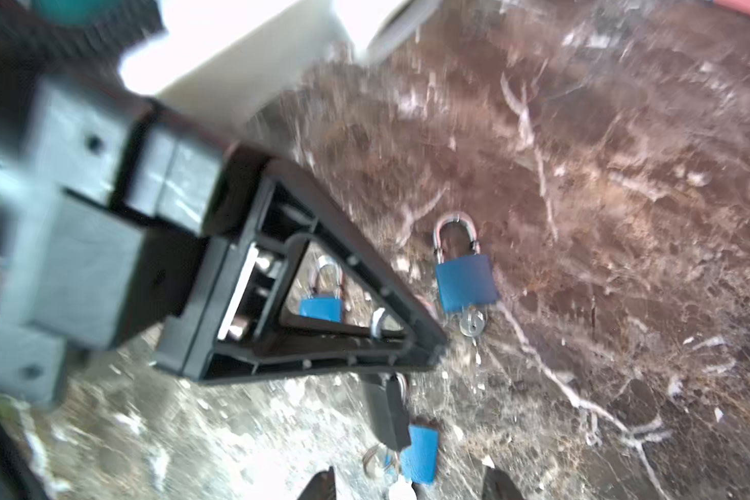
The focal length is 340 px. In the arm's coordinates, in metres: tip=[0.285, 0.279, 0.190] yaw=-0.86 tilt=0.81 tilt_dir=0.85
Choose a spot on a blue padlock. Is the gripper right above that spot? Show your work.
Blue padlock: at (466, 284)
Going straight down, the gripper lands at: (434, 444)
Gap right in the picture ≈ 0.030 m
Gap up in the picture ≈ 0.110 m
Picture right, in the arm's axes = (cos(yaw), sin(yaw)) = (cos(-0.86), sin(-0.86)) = (0.652, -0.758)
Picture up, in the arm's axes = (-sin(yaw), cos(yaw)) = (0.758, 0.652)
Move = gap right · picture right + gap up · picture up = 0.030 · (0.652, -0.758) + 0.110 · (0.758, 0.652) = (0.103, 0.049) m
Goal = tip + move = (0.285, 0.279) + (0.103, 0.049) = (0.388, 0.328) m
Distance to move = √(0.103² + 0.049²) = 0.114 m
Lined up (within 0.02 m)? 0.114 ≥ 0.02, so no
